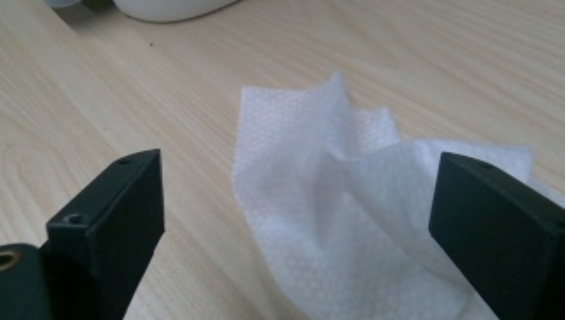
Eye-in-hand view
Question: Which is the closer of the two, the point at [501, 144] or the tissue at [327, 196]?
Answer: The tissue at [327, 196]

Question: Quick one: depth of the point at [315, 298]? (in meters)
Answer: 0.131 m

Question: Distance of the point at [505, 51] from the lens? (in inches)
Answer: 7.7 in

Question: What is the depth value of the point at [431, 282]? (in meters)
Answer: 0.127 m

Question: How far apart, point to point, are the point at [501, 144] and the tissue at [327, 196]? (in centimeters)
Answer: 8.3 cm

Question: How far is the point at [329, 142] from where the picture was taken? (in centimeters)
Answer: 14.5 cm

